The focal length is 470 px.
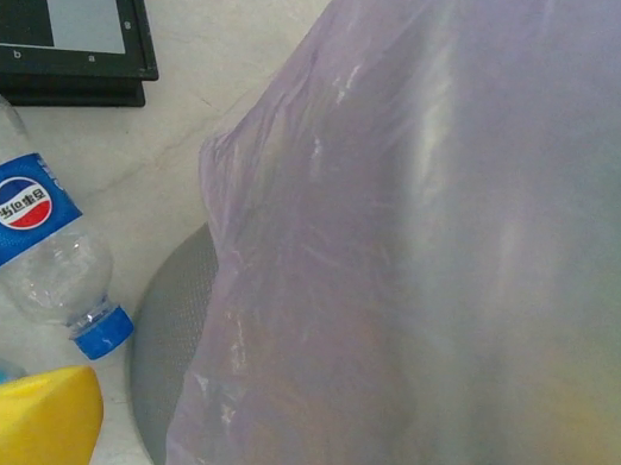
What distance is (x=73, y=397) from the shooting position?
0.272ft

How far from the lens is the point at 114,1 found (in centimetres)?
29.3

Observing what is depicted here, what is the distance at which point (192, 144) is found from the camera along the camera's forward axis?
344 mm

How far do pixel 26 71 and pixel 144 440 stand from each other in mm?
225

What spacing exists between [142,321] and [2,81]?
16.3 centimetres

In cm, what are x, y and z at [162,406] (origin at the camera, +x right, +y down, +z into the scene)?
(-8.9, 10.4, 28.0)

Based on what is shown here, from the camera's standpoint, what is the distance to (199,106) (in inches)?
13.95

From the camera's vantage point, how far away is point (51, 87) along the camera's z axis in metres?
0.282

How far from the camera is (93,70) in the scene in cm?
27.6

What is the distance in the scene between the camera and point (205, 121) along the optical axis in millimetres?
354

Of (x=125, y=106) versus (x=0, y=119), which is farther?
(x=125, y=106)

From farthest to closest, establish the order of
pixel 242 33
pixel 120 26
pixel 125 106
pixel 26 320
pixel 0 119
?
1. pixel 242 33
2. pixel 125 106
3. pixel 120 26
4. pixel 26 320
5. pixel 0 119

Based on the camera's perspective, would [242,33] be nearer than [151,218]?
No

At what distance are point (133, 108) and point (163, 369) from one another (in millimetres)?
180

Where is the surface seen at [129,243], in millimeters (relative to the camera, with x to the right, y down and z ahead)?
(-119, 7, 304)

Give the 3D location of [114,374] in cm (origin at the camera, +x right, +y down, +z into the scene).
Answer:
(-11.9, 8.6, 28.3)

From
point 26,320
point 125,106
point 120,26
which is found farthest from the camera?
point 125,106

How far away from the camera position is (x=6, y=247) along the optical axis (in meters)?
0.224

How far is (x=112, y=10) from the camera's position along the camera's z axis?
0.290 m

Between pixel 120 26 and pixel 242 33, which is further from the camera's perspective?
pixel 242 33

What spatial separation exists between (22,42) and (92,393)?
0.250m

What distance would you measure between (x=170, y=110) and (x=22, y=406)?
299 mm

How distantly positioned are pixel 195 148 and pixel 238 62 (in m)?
0.091
